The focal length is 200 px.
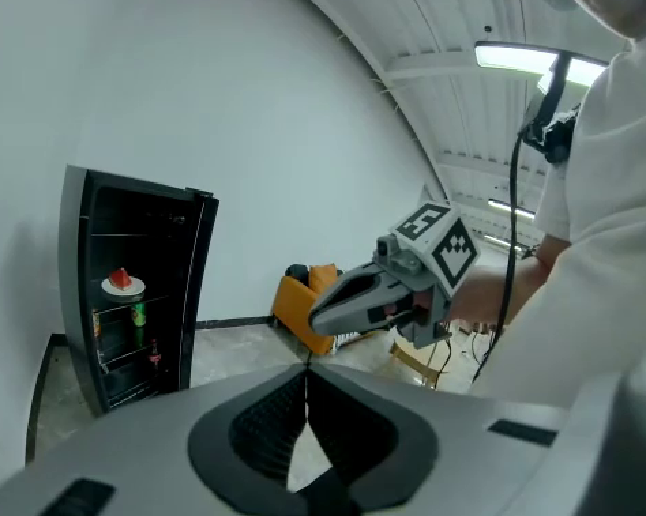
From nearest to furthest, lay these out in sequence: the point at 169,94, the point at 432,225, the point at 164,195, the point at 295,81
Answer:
the point at 432,225 → the point at 164,195 → the point at 169,94 → the point at 295,81

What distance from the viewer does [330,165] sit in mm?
1826

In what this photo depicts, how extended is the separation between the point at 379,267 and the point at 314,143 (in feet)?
5.57

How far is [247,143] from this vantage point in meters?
1.26

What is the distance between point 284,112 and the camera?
4.402 ft

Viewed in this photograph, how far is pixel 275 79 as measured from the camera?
1.19 m

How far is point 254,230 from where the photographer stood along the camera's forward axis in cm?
152.9

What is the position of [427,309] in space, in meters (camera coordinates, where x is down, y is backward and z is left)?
(0.055, -0.206, -0.112)

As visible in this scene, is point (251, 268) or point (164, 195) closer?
point (164, 195)

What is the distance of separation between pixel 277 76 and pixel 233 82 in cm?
34.4

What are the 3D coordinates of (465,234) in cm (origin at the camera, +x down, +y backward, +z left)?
(-2.4, -19.0, -14.6)

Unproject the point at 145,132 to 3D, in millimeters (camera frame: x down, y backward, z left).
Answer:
(-716, -811, 975)

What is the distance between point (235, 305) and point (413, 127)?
3076mm

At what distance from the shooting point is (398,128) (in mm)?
2372

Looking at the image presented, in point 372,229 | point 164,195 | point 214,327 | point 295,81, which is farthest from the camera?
point 372,229

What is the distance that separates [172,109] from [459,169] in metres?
3.97

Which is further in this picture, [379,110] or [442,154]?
[442,154]

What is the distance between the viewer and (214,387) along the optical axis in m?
0.07

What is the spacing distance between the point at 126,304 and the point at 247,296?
117.3cm

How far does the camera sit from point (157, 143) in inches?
34.76

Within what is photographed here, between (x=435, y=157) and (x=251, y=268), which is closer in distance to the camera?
(x=251, y=268)

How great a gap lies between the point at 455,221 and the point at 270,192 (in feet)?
4.94

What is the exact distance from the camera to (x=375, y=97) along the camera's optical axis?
191.6 cm
